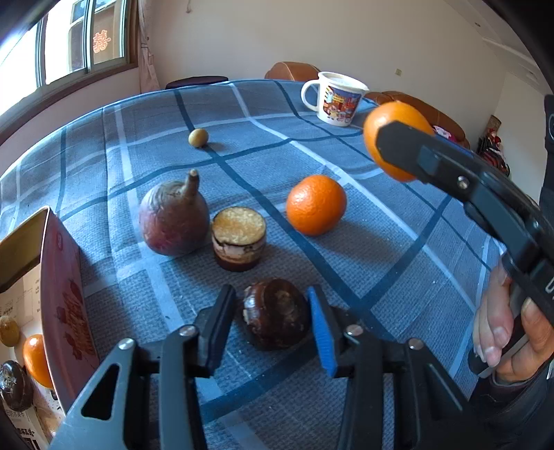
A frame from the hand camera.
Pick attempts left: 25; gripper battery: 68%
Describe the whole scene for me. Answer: Several round, fruit-like objects sit on a table covered with a blue checked cloth, with an open box at the left and a mug at the far end. Black gripper fingers reach in from the bottom around a dark round object. At the right, a person's hand is next to a black tool that has an orange fruit at its tip.
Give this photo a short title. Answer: Gripper reaching for fruit on a table
How far is the cut brown fruit at <238, 239> located from the cartoon mug at <337, 98>? Measure in centimeters. Digits only. Answer: 35.1
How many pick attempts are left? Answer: There are 25 pick attempts left.
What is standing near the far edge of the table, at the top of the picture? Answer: A white mug with a printed design
Tell me how far into the scene the small yellow-green fruit at <197, 137> sits, measured from the camera. Measure in centimeters. Digits only. Answer: 23.4
